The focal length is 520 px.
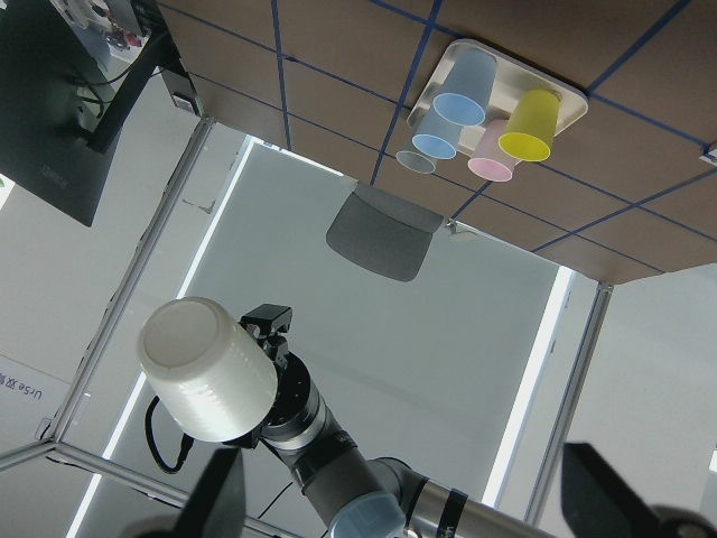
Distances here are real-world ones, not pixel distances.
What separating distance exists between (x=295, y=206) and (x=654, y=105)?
2.005 meters

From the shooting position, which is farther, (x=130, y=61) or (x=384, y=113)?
(x=130, y=61)

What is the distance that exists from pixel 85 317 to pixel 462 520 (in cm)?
222.4

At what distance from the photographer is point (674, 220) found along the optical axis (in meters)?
0.969

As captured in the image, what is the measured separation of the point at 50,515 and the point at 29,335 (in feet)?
2.582

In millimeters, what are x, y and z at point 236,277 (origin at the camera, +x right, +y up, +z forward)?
(-595, -40, 2503)

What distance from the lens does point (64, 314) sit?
2.367 metres

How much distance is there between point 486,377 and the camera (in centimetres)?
252.1

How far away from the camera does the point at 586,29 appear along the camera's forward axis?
2.037 ft

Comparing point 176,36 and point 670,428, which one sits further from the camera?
point 670,428

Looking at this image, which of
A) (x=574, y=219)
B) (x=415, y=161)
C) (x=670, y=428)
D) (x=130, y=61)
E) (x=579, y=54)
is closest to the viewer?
(x=579, y=54)

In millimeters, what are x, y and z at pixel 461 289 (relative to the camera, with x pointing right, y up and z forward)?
(493, -102, 2567)

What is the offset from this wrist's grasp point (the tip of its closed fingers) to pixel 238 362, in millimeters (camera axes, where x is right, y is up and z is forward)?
(-110, -18, 259)

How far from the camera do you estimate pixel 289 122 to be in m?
1.229

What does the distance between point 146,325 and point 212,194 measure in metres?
2.221

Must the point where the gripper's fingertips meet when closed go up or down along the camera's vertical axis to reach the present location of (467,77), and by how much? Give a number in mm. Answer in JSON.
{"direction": "up", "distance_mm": 317}

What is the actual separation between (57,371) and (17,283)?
44.6 cm

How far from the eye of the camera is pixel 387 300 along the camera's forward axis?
253.5cm

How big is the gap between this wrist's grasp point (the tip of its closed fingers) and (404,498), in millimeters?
547

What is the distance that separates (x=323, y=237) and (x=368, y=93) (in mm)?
1615

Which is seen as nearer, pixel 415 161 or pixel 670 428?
pixel 415 161

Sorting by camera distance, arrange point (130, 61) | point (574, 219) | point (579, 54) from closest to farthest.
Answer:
1. point (579, 54)
2. point (574, 219)
3. point (130, 61)

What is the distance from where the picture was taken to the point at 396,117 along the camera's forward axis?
3.294ft

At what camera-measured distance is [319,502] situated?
572 millimetres

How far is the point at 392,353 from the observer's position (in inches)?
98.58

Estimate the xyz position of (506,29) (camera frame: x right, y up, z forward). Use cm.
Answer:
(18.8, 30.9, 67.1)

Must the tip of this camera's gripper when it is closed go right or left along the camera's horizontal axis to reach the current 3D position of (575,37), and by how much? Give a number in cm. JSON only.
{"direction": "right", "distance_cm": 25.2}
